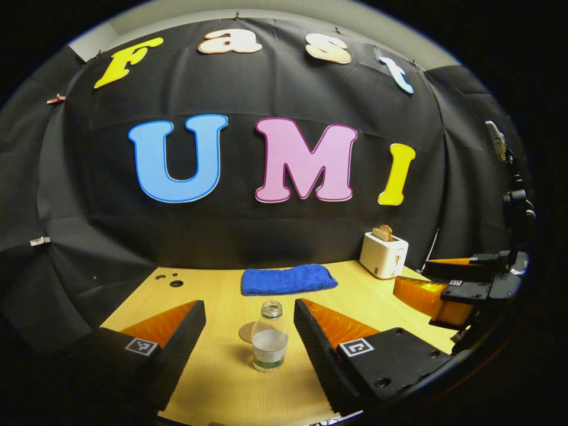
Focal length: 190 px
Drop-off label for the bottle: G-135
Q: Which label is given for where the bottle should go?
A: The bottle should go to G-135.
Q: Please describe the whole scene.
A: A gripper with black and orange fingers reaches over a light wooden table towards a clear bottle. A folded blue towel and a white toaster sit further back, and another gripper with orange parts is on the right. Behind the table hangs a black curtain with large colourful letters on it.
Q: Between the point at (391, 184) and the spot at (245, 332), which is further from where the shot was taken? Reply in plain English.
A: The more distant is the point at (391, 184).
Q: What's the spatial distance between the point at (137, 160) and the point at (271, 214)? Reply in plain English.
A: I get 19.7 inches.
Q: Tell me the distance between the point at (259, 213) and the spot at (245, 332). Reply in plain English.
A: About 16.5 inches, straight-line.
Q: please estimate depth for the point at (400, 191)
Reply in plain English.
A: It's 28.7 inches away.
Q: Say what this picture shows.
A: It shows a fisheye view of a gripper around a clear bottle on a wooden table, in front of a black curtain with colourful letters.
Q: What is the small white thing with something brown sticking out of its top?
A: It is a toaster with what looks like a slice of bread in it.
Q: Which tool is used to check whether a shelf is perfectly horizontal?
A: A spirit level
